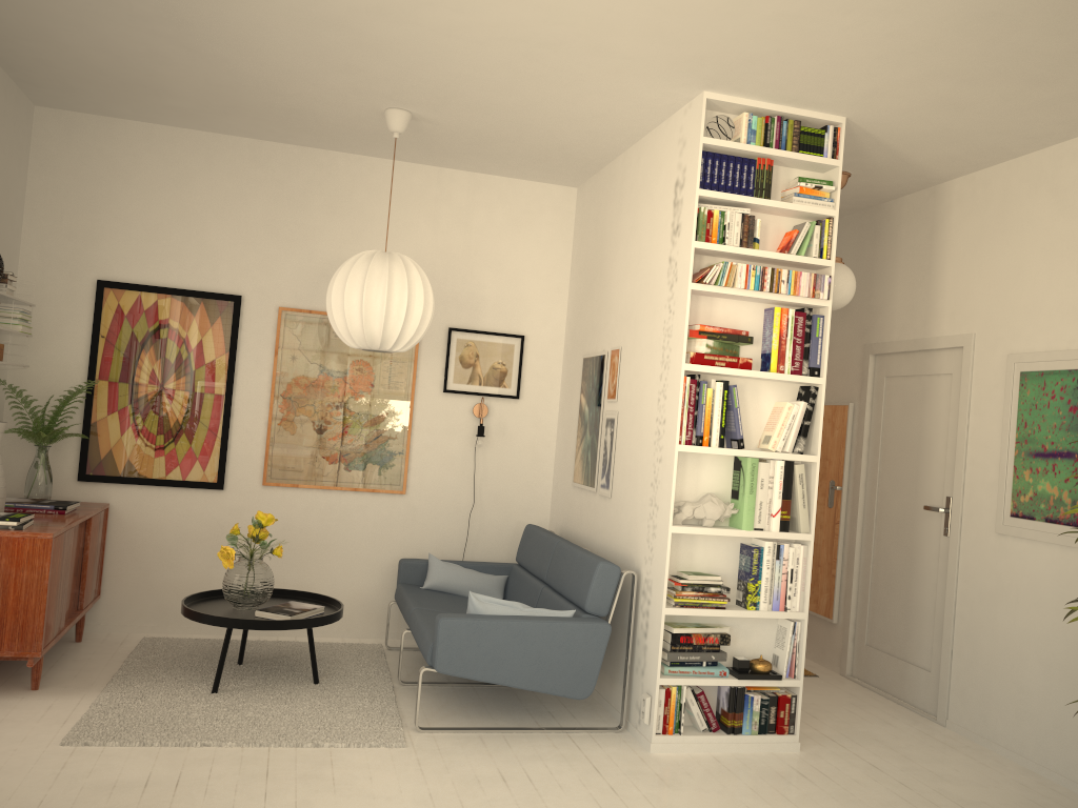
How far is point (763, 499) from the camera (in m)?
4.25
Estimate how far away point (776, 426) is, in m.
4.23
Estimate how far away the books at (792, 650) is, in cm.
429.6
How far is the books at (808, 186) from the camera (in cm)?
434.6
